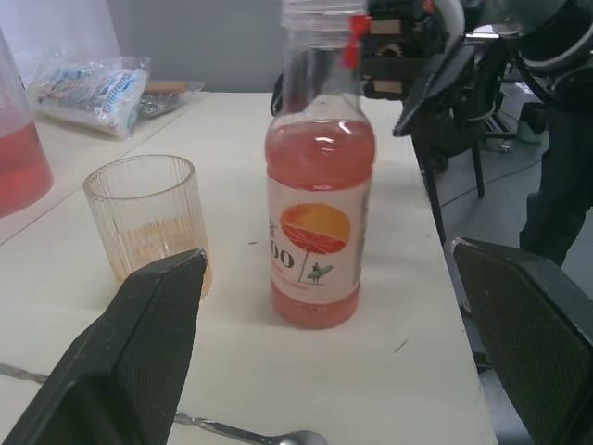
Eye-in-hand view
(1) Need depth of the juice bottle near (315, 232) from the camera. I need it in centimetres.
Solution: 20.5 cm.
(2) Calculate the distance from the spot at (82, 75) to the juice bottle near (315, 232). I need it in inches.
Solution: Best guess: 22.9 in.
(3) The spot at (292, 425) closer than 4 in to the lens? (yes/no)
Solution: No
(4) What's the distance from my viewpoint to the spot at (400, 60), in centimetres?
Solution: About 22.9 cm.
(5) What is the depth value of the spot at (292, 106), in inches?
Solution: About 7.5 in from the camera.
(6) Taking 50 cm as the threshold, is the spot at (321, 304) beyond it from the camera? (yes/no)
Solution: No
